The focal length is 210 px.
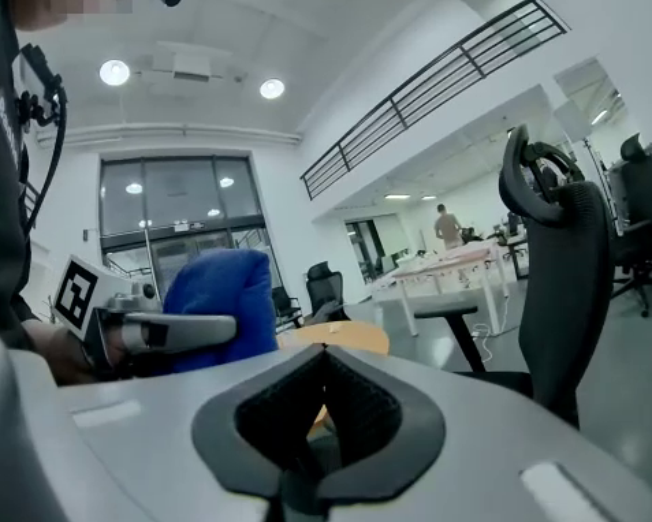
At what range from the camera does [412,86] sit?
8.722 ft

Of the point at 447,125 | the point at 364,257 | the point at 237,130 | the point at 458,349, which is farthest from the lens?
the point at 364,257

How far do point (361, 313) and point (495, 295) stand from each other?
246.3 cm

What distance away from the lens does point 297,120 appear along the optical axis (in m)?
4.767

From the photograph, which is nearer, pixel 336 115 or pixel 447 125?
pixel 447 125

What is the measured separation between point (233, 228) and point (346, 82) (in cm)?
416.8

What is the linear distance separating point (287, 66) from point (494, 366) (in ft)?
17.611

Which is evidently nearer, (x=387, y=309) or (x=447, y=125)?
(x=447, y=125)

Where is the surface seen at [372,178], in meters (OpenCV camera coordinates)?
(0.890, -1.570, 3.696)

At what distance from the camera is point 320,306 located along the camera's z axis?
228.7 cm

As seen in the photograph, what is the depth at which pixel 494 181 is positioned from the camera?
16.248 feet

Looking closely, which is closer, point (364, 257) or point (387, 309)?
point (387, 309)

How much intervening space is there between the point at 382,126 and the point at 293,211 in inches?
112.32

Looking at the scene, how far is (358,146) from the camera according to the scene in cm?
378.9

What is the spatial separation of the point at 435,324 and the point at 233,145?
5414mm

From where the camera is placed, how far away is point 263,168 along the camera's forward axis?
4.741 meters

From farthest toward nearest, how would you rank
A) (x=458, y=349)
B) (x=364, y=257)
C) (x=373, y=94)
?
(x=364, y=257) > (x=373, y=94) > (x=458, y=349)

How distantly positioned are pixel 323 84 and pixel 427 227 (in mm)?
4853

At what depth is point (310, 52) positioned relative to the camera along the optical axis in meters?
2.861

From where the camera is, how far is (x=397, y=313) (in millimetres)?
3304

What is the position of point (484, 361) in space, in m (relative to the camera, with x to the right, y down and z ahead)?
(1.189, 0.783, 1.276)

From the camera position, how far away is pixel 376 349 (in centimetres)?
76.1

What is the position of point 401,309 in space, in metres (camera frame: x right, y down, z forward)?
(1.295, 0.852, 3.448)
